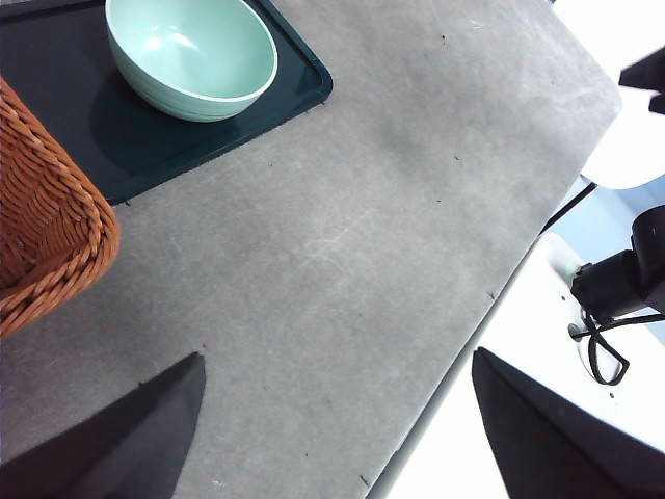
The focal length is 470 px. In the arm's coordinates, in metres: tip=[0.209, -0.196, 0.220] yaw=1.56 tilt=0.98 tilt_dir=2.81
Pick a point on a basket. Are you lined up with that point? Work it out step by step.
Basket: pixel (58, 226)
Where the gripper would land if lowered vertically: (200, 464)
Offset right in the picture ~ -0.101 m
Offset up in the picture ~ 0.107 m
Picture right, in the arm's axes = (cos(yaw), sin(yaw)) = (cos(1.56), sin(1.56)) = (0.011, 1.000)
Picture up, in the arm's axes = (-sin(yaw), cos(yaw)) = (-1.000, 0.011)
Move = offset right * picture right + offset up * picture up = -0.101 * (0.011, 1.000) + 0.107 * (-1.000, 0.011) = (-0.108, -0.100) m
Target = tip + move = (0.209, -0.196) + (-0.108, -0.100) = (0.101, -0.296) m
Length of the move = sqrt((-0.108)**2 + (-0.100)**2) = 0.147 m
Lined up (within 0.02 m)? 0.147 >= 0.02, so no
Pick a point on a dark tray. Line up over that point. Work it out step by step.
Dark tray: pixel (128, 146)
Where the gripper would land if lowered vertically: (200, 464)
Offset right in the picture ~ -0.084 m
Offset up in the picture ~ 0.202 m
Picture right, in the arm's axes = (cos(yaw), sin(yaw)) = (cos(1.56), sin(1.56)) = (0.011, 1.000)
Picture up, in the arm's axes = (-sin(yaw), cos(yaw)) = (-1.000, 0.011)
Move = offset right * picture right + offset up * picture up = -0.084 * (0.011, 1.000) + 0.202 * (-1.000, 0.011) = (-0.203, -0.082) m
Target = tip + move = (0.209, -0.196) + (-0.203, -0.082) = (0.006, -0.278) m
Length of the move = sqrt((-0.203)**2 + (-0.082)**2) = 0.219 m
Lined up to begin with (within 0.02 m)? 0.219 >= 0.02, so no
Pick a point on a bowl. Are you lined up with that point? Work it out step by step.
Bowl: pixel (200, 57)
Where the gripper would land if lowered vertically: (200, 464)
Offset right in the picture ~ -0.051 m
Offset up in the picture ~ 0.310 m
Picture right, in the arm's axes = (cos(yaw), sin(yaw)) = (cos(1.56), sin(1.56)) = (0.011, 1.000)
Picture up, in the arm's axes = (-sin(yaw), cos(yaw)) = (-1.000, 0.011)
Move = offset right * picture right + offset up * picture up = -0.051 * (0.011, 1.000) + 0.310 * (-1.000, 0.011) = (-0.311, -0.048) m
Target = tip + move = (0.209, -0.196) + (-0.311, -0.048) = (-0.102, -0.244) m
Length of the move = sqrt((-0.311)**2 + (-0.048)**2) = 0.315 m
Lined up (within 0.02 m)? 0.315 >= 0.02, so no
